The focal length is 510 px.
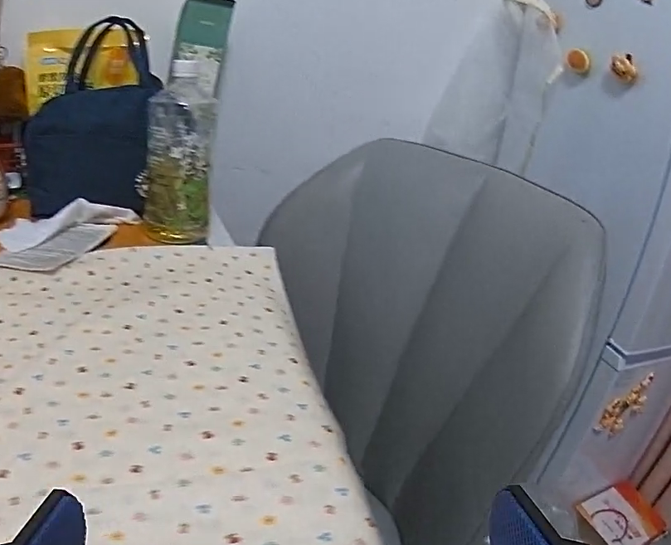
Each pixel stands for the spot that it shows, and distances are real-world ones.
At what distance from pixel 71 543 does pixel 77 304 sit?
0.415 metres

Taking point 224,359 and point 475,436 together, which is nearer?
point 224,359

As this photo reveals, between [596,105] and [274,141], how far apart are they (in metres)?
0.690

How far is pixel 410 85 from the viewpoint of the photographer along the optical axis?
1113mm

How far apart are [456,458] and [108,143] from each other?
0.594m

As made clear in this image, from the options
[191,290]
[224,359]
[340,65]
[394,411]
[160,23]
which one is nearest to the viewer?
[224,359]

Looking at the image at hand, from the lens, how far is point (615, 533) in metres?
1.051

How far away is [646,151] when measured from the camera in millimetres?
842

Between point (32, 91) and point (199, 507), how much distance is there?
0.741 m

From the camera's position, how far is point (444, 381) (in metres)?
0.604

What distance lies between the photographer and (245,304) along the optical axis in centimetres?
50.9

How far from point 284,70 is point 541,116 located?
544 mm

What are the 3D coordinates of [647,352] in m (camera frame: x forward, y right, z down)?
(0.946, 0.678, 0.145)

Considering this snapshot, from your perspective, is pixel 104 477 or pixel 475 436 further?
pixel 475 436

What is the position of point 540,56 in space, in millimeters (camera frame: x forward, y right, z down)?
(1031, 471, -504)

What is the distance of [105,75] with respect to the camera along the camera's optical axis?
2.353 ft

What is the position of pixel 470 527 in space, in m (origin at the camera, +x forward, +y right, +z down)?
(0.494, 0.154, 0.272)

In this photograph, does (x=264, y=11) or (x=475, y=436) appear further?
(x=264, y=11)

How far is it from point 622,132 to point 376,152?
0.559 meters

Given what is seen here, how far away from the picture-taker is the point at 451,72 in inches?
44.42

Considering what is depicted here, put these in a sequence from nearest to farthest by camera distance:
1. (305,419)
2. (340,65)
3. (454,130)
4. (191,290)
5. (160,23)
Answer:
(305,419) → (191,290) → (160,23) → (340,65) → (454,130)

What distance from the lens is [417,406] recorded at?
2.073ft

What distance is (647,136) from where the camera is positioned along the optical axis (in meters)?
0.835
